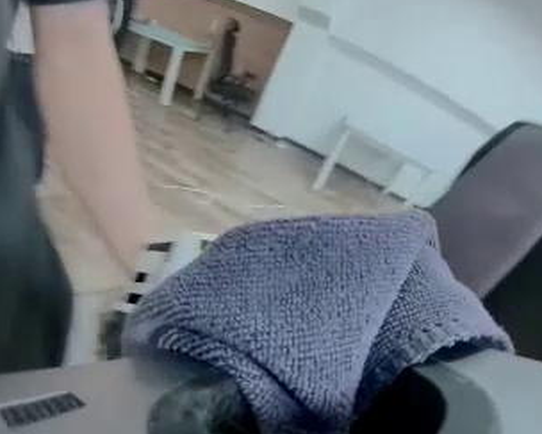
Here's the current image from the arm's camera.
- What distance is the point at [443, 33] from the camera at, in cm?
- Its depth is about 222 centimeters.
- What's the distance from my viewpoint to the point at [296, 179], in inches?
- The depth is 109 inches.
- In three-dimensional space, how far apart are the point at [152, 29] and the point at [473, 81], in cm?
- Straight line: 394 centimeters.
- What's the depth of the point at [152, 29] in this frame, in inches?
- Close to 111 inches.
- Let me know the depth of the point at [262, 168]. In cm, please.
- That's 267 centimeters.
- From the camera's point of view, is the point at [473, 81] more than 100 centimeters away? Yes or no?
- Yes.
